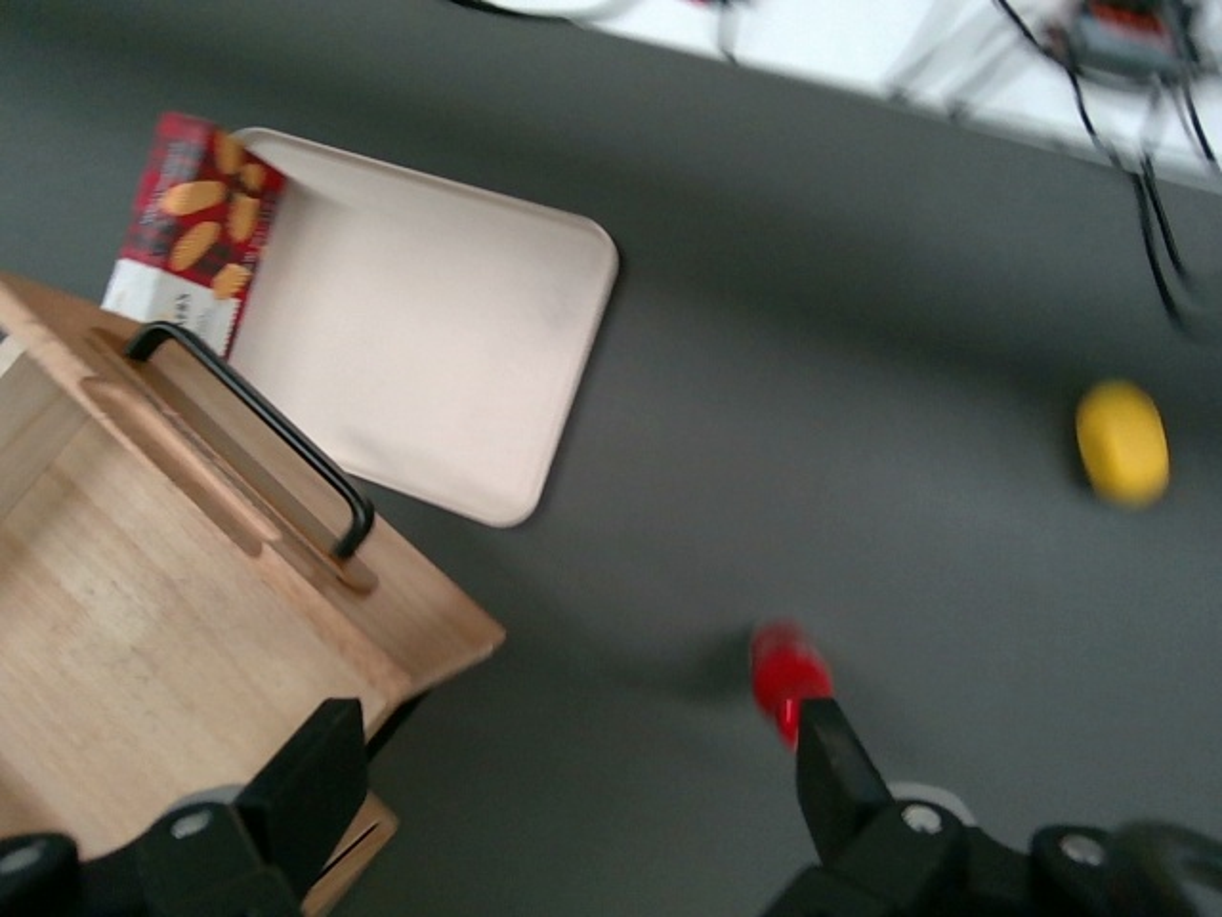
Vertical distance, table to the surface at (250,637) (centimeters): 25
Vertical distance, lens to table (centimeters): 62
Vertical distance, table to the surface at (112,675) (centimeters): 24
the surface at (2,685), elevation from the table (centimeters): 24
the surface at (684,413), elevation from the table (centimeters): 0
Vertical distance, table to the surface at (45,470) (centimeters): 24
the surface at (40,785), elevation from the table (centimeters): 24
